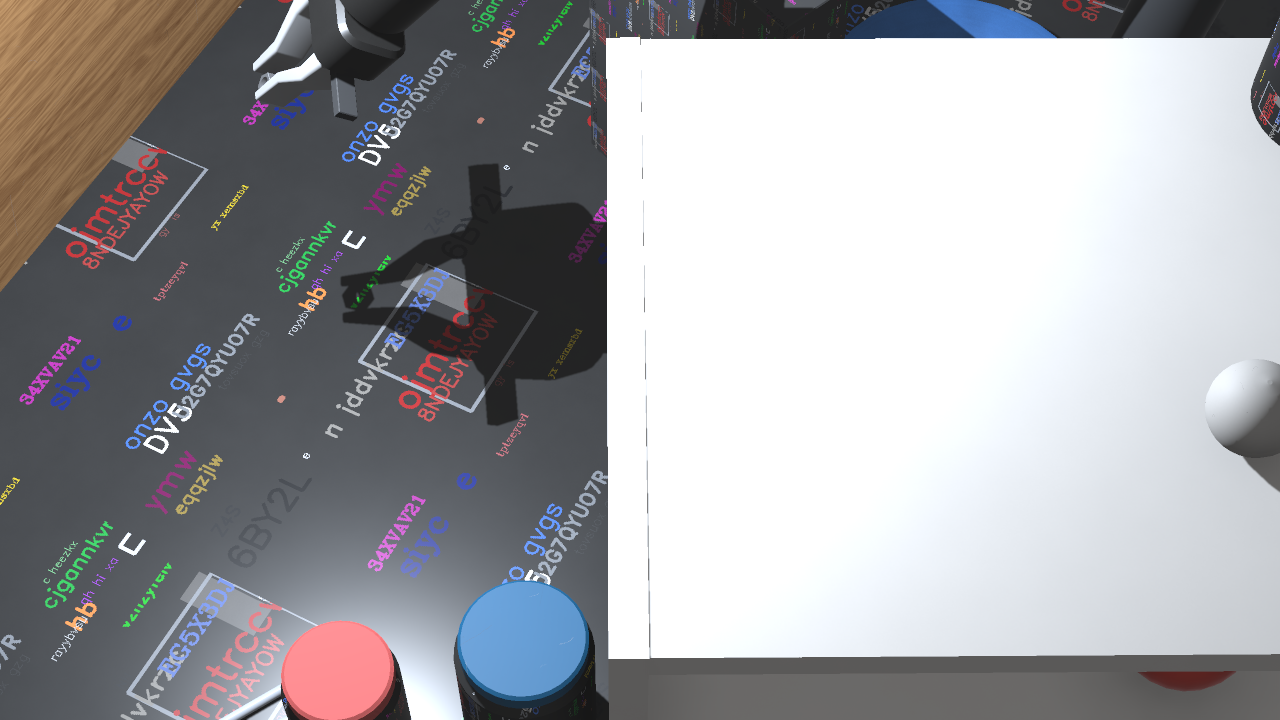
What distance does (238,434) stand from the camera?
4.491 feet

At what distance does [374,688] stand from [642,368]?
37.9 cm

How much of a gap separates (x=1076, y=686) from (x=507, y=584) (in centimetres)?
38.2

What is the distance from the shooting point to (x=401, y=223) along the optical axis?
1469mm

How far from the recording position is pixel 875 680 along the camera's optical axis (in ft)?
3.019

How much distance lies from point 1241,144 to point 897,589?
28.3 centimetres

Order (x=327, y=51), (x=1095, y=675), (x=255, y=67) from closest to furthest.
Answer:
1. (x=1095, y=675)
2. (x=327, y=51)
3. (x=255, y=67)

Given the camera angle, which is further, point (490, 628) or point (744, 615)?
point (490, 628)

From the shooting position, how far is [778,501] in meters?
0.794

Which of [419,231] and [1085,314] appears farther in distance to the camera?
[419,231]

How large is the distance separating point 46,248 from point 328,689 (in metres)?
0.499

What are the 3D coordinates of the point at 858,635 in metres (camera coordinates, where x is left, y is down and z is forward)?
(-0.084, 0.106, 0.763)

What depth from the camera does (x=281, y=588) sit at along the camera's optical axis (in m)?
1.305

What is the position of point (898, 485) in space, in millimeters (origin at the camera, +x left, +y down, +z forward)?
(-104, 51, 799)

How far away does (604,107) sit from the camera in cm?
145.6

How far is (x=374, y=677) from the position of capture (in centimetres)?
112.6

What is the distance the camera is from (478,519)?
133.5 centimetres
